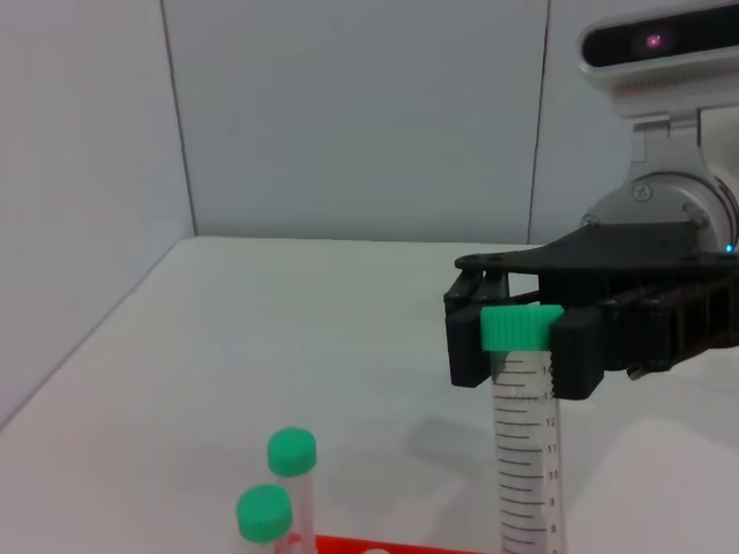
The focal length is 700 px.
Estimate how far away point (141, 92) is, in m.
0.68
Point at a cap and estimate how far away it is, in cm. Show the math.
Position in the image: (291, 449)
Opposite edges: (292, 427), (292, 477)
Apparent size = 477 - 427 = 50 px
Actual size: about 2.1 cm
Depth = focal length * actual size / apparent size = 700 * 2.1 / 50 = 29.4 cm
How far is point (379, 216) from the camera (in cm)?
79.1
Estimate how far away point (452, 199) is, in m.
0.77
